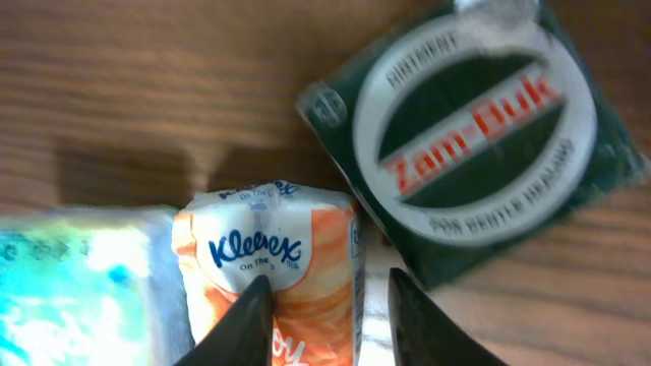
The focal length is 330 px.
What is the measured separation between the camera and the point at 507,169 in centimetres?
8.0

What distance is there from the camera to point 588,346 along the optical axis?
10.7 centimetres

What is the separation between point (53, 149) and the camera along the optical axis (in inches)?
4.73

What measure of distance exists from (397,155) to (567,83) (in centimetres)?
4.2

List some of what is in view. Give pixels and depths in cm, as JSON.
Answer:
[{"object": "Zam-Buk tin", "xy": [478, 142], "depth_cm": 8.0}, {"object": "orange Kleenex pack", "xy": [271, 269], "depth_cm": 9.2}]

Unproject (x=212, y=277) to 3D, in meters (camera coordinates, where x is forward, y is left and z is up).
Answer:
(0.093, 0.031, -0.027)

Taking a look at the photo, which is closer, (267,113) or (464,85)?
(464,85)

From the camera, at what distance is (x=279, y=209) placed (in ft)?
0.298

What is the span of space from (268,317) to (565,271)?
94mm

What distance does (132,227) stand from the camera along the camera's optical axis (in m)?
0.091

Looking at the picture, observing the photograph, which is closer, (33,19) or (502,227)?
(502,227)

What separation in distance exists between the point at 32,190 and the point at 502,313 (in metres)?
0.175

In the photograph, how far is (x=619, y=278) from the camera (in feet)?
0.339

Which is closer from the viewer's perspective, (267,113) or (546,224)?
(546,224)

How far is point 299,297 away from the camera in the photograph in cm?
9.2

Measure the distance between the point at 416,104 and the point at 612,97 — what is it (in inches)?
2.58

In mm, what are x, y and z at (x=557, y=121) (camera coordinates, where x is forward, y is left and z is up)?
(77, -56, 14)

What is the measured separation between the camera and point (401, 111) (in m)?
0.081
